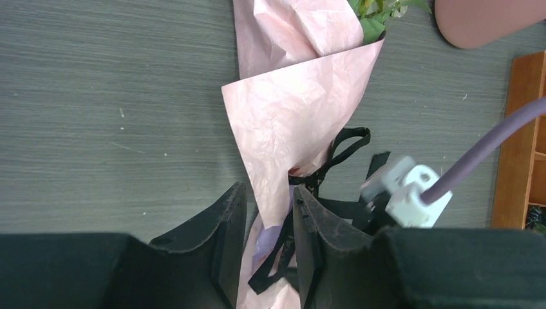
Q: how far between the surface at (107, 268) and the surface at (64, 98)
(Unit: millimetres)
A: 347
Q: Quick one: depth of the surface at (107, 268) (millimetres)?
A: 32
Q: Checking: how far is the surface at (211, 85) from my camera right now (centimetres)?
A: 34.6
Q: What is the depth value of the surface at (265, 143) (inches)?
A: 10.8
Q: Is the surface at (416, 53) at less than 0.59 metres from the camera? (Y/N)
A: Y.
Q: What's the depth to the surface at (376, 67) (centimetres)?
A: 41.7
